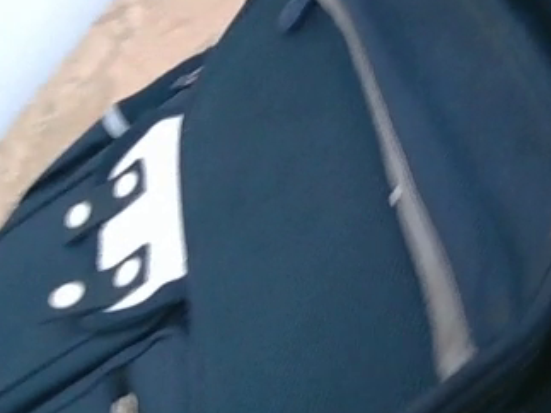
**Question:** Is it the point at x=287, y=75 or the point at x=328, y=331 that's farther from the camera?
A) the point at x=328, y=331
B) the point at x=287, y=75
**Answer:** B

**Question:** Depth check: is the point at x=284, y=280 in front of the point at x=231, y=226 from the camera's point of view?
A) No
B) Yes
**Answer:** B

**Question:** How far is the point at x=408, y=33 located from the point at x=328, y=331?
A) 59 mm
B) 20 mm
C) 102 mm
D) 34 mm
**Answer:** C

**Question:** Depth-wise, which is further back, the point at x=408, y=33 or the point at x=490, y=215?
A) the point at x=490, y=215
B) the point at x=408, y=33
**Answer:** B

